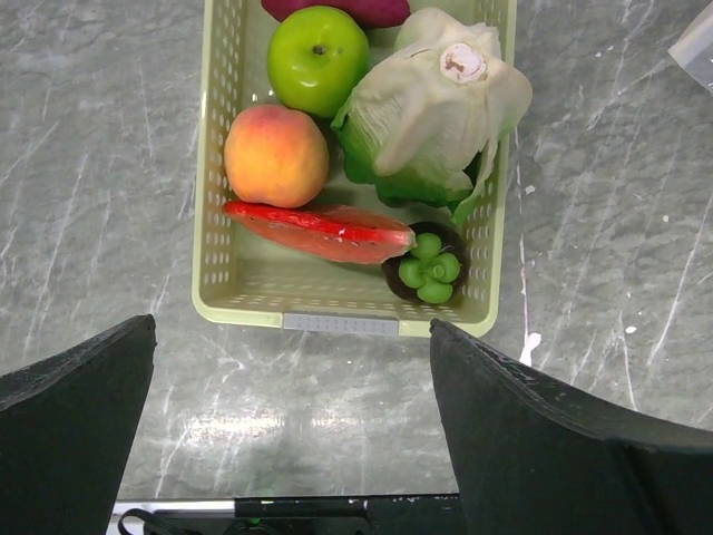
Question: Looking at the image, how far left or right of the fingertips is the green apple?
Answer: 0.8 centimetres right.

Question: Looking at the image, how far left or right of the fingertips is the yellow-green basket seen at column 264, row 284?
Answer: 3.5 centimetres left.

